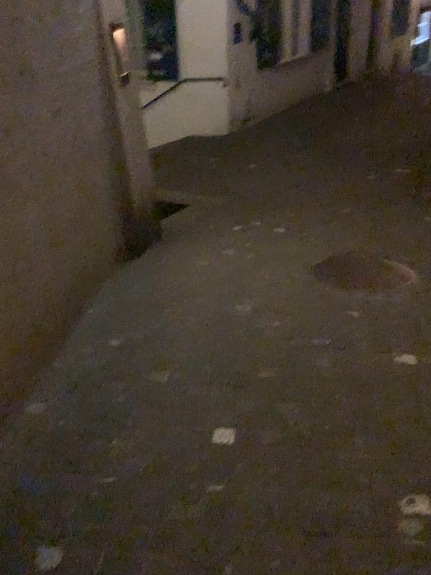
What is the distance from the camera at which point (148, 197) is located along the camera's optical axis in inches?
189

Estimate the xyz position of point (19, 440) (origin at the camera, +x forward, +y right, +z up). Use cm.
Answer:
(230, -77, -60)

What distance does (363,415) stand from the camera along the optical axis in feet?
8.21

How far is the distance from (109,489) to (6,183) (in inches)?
50.5

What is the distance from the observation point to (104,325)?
130 inches

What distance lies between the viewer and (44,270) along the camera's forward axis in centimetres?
286

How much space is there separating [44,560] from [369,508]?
1052mm

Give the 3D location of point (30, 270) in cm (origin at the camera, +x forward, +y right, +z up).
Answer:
(267, -85, 8)

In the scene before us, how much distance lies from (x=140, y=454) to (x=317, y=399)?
0.84 metres

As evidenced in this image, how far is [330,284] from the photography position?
13.1ft

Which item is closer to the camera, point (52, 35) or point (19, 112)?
point (19, 112)

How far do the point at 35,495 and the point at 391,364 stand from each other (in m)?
1.79

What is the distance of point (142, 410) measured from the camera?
8.24 ft

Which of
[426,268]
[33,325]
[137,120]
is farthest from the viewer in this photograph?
[137,120]

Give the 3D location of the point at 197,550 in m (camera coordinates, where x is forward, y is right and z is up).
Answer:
(1.79, -0.06, -0.79)

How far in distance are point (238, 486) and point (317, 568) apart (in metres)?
0.41

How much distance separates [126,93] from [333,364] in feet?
9.02

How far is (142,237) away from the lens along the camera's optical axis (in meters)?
4.67

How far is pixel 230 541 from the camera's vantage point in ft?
6.00

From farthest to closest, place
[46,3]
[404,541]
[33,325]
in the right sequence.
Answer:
[46,3] → [33,325] → [404,541]

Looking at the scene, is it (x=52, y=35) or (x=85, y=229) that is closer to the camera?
(x=52, y=35)

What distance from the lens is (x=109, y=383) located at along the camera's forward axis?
8.94ft

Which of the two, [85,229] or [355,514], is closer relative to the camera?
[355,514]
